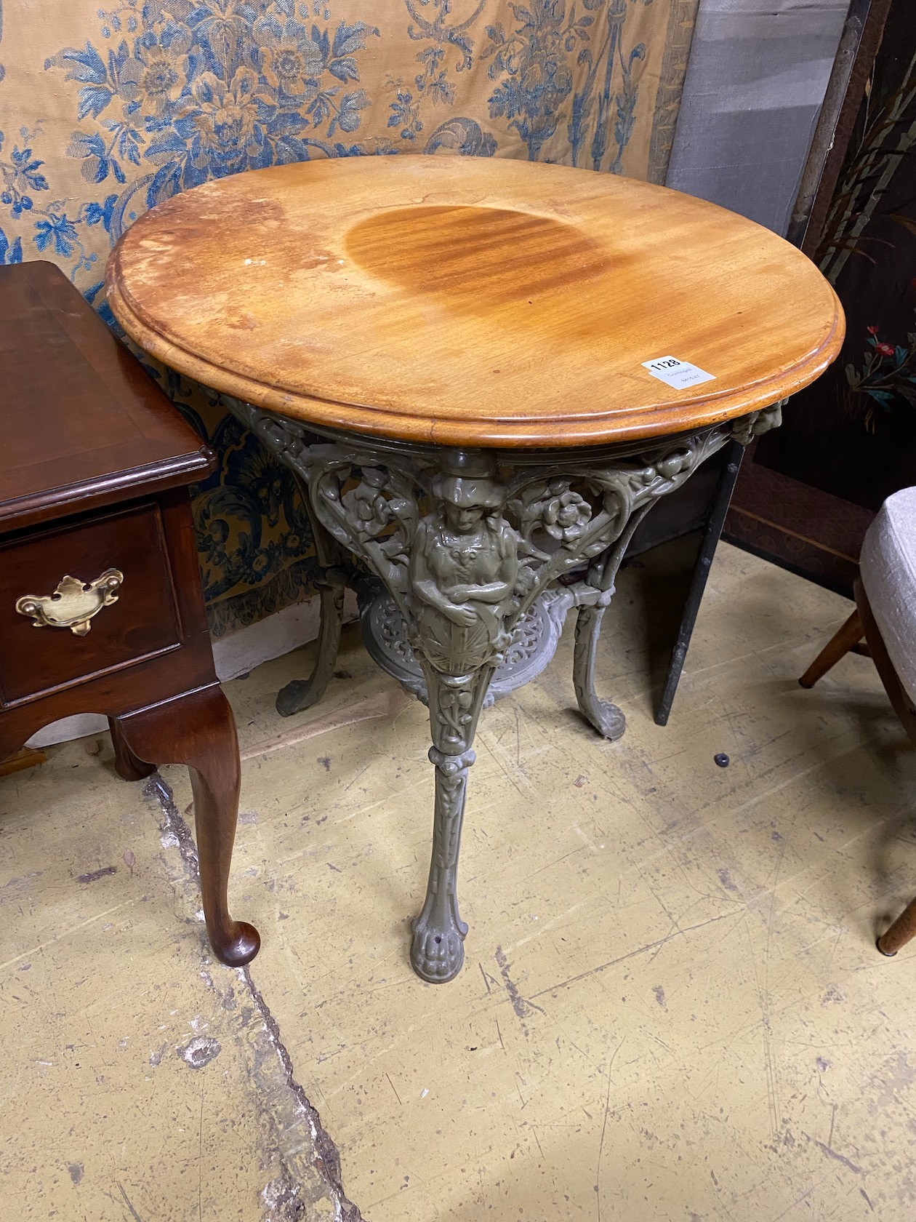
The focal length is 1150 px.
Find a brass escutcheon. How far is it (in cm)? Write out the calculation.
Position in the image: (72, 603)
Endpoints: (19, 614), (121, 584)
Apparent span = √((121 − 19)² + (614 − 584)²) = 106 px
Physical span ≈ 10.8 cm
Distance from the camera = focal length × physical span / apparent span = 1150 × 10.8 / 106 = 117.2 cm
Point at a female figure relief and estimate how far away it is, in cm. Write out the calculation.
Position in the image: (461, 576)
Endpoints: (457, 673), (469, 478)
Apparent span = √((469 − 457)² + (673 − 478)²) = 195 px
Physical span ≈ 22.2 cm
Distance from the camera = focal length × physical span / apparent span = 1150 × 22.2 / 195 = 130.9 cm
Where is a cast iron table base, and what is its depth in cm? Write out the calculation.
Position in the image: (472, 582)
Endpoints: (414, 968), (517, 450)
Apparent span = √((517 − 414)² + (968 − 450)²) = 528 px
Physical span ≈ 62.7 cm
Distance from the camera = focal length × physical span / apparent span = 1150 × 62.7 / 528 = 136.6 cm
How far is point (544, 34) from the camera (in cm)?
195.5
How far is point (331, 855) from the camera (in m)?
1.867
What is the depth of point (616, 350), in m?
1.274
